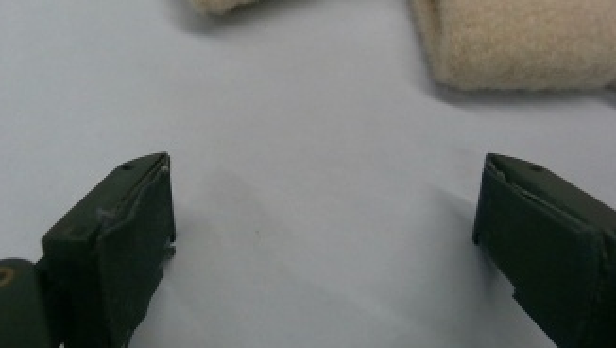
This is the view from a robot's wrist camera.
Q1. Camera distance of point <318, 89>? Round it.
A1. approximately 13 centimetres

Q2. Estimate the distance between the camera and point <246, 91>. Round it.
A2. approximately 13 centimetres

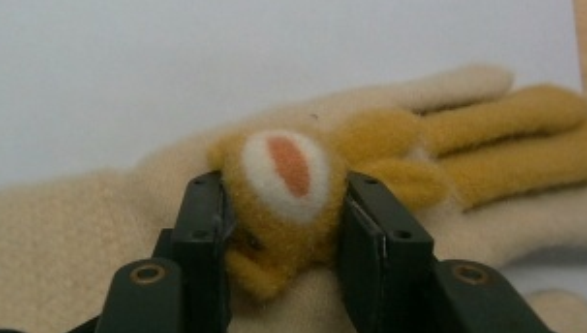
Q3. Camera distance of point <163, 24>? Round it.
A3. approximately 19 centimetres

Q4. Estimate the distance between the camera and point <392, 304>. Round it.
A4. approximately 8 centimetres

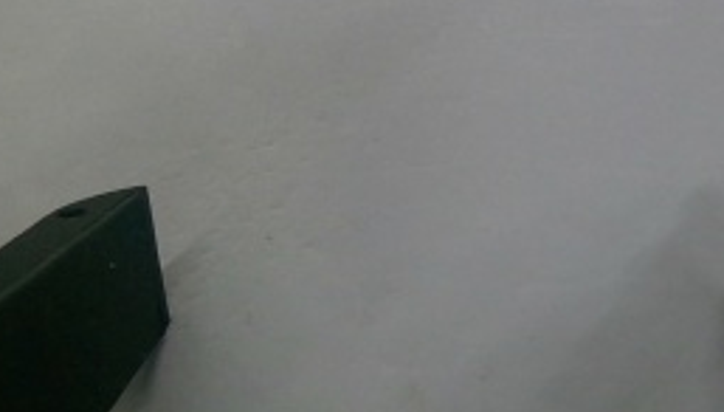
Q5. Camera distance of point <38, 125>? Round it.
A5. approximately 12 centimetres

Q6. Estimate the distance between the camera and point <43, 255>. Round it.
A6. approximately 7 centimetres

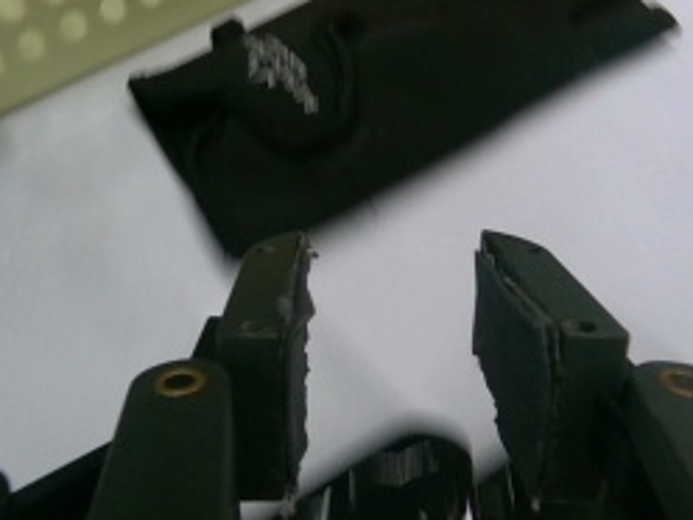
Q7. Camera distance of point <473, 286>? Round it.
A7. approximately 17 centimetres

Q8. Estimate the distance between the camera and point <300, 518>. Round it.
A8. approximately 13 centimetres

